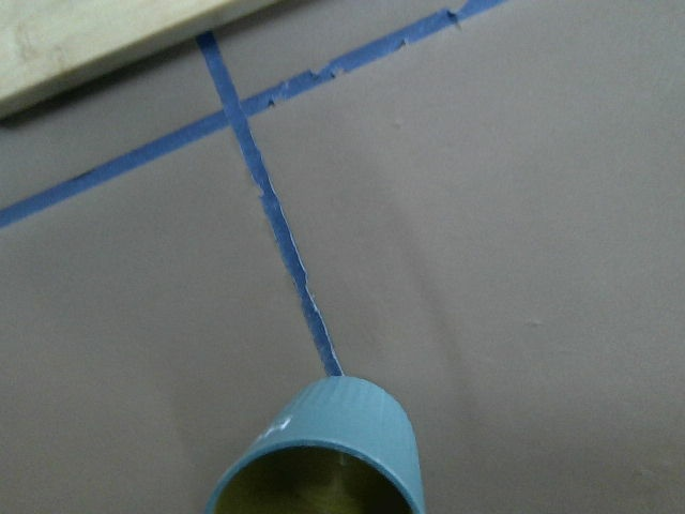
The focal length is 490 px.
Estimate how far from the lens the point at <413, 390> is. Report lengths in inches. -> Looks like 10.4in.
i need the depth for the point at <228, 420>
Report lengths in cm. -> The point at <228, 420> sits about 27.4cm away.
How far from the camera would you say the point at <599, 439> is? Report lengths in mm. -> Around 254mm.
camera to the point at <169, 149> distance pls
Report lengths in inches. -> Maybe 10.9in.
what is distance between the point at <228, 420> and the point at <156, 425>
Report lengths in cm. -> They're about 4.2cm apart.
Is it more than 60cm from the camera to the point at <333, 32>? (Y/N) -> N
